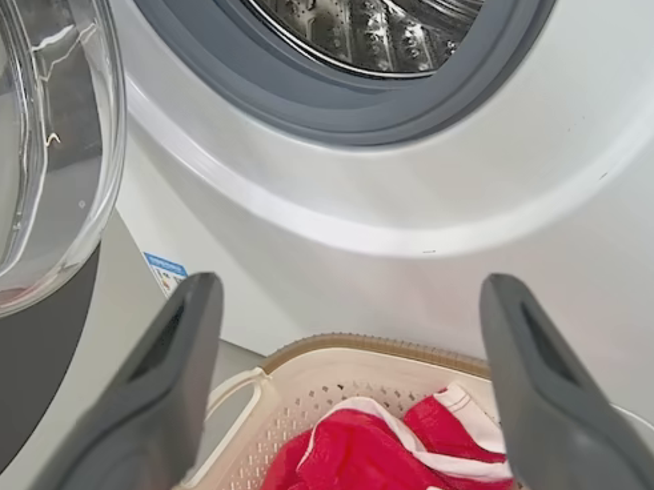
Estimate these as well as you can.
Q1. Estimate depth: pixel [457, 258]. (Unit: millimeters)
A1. 436 mm

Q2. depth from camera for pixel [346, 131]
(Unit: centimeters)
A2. 44.6 cm

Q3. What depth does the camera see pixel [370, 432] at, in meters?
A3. 0.509 m

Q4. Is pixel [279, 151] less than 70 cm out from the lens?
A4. Yes

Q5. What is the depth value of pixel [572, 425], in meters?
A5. 0.075 m

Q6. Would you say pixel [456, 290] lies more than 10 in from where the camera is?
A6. Yes

